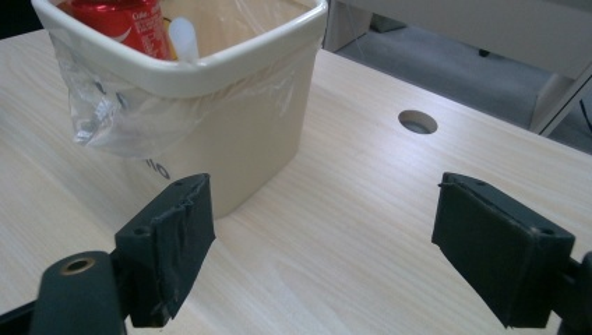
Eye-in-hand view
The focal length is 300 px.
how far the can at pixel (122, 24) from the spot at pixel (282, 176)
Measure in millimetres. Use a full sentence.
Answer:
Measured point to point, the can at pixel (122, 24) and the spot at pixel (282, 176) are 178 millimeters apart.
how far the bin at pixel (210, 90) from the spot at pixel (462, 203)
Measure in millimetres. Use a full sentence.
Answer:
Measured point to point, the bin at pixel (210, 90) and the spot at pixel (462, 203) are 132 millimeters apart.
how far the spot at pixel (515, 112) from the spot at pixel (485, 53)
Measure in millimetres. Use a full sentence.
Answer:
Measured point to point, the spot at pixel (515, 112) and the spot at pixel (485, 53) are 633 millimeters apart.
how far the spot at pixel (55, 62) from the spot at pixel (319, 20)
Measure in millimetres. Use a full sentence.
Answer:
Measured point to point, the spot at pixel (55, 62) and the spot at pixel (319, 20) are 393 millimeters apart.
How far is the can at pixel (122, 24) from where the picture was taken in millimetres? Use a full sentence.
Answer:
The camera is separated from the can at pixel (122, 24) by 198 millimeters.
